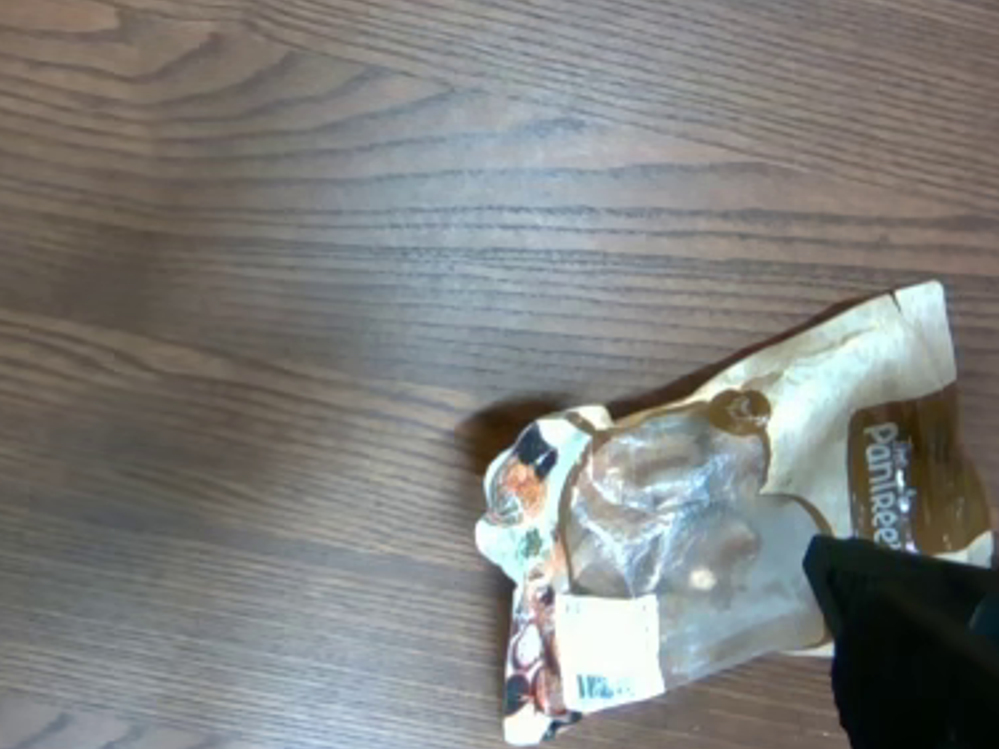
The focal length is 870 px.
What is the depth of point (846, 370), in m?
0.347
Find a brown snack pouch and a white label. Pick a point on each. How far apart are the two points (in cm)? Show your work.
Brown snack pouch: at (662, 508), depth ≈ 32.9 cm
White label: at (601, 628), depth ≈ 33.2 cm
Gap across the image ≈ 5.2 cm
Depth gap = 33.2 − 32.9 = 0.3 cm
Distance = √(gap across the image² + depth gap²) = √(5.2² + 0.3²) = 5.2 cm
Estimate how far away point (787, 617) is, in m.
0.341
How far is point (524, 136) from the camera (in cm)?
34.6
